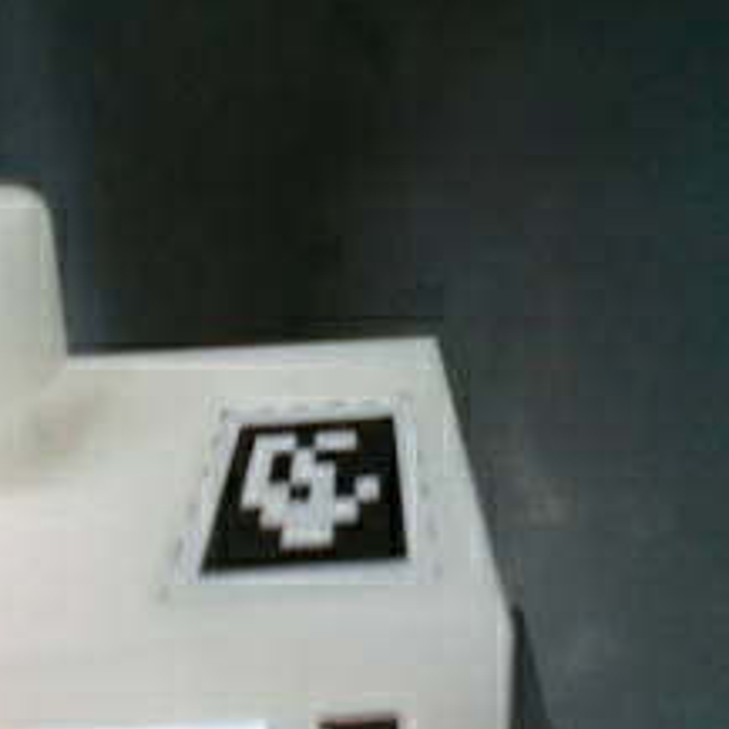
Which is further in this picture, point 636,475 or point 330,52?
point 636,475

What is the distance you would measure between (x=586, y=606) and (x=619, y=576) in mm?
10

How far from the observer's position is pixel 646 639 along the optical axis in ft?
0.508

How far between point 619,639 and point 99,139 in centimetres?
15.9

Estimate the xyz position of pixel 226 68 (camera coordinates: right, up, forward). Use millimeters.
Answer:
(-32, 39, 125)

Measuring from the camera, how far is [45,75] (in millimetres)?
124

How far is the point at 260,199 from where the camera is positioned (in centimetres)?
13.1

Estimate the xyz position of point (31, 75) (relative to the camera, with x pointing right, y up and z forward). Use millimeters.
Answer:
(-78, 38, 124)

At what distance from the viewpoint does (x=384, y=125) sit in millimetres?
128

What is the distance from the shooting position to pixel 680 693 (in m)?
0.158

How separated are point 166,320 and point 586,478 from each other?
0.114 meters

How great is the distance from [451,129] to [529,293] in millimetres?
31

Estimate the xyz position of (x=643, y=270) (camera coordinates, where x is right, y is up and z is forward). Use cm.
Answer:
(7.1, 1.4, 13.6)

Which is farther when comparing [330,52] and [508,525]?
[508,525]

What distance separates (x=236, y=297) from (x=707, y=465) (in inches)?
5.10

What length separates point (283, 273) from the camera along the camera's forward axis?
0.134m

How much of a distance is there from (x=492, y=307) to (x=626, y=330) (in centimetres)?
3.6

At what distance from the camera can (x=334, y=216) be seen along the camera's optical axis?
0.132 meters

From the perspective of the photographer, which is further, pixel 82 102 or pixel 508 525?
pixel 508 525

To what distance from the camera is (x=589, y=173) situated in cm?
13.1

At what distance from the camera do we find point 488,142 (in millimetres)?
129
